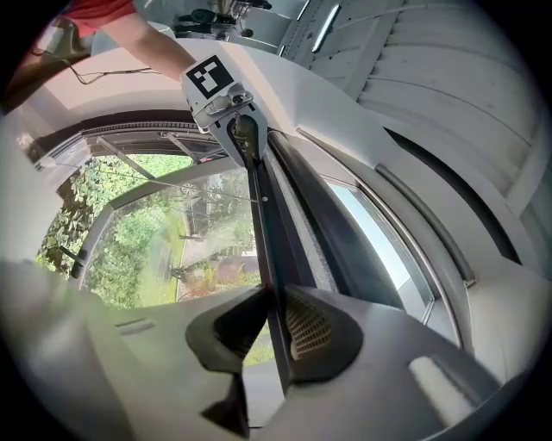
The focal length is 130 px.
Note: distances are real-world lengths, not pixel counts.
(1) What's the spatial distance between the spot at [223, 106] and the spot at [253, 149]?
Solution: 9.0 cm
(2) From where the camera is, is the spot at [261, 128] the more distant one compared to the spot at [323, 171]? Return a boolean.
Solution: false
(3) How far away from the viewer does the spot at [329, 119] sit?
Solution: 41.3 cm
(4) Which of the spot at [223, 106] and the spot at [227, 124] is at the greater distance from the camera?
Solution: the spot at [227, 124]
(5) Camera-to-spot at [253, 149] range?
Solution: 22.4 cm
